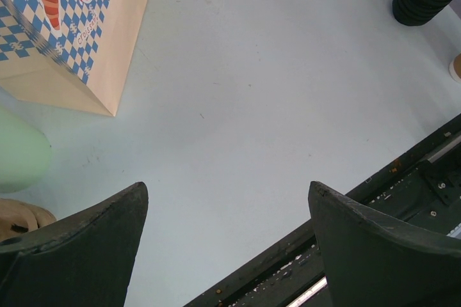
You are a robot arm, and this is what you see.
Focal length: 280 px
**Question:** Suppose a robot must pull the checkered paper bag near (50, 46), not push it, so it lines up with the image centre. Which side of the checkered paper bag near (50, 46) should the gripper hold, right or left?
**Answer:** right

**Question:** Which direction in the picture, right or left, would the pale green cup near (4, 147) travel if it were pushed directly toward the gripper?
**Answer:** right

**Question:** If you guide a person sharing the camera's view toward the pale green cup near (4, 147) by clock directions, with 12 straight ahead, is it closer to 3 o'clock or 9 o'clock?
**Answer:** 9 o'clock

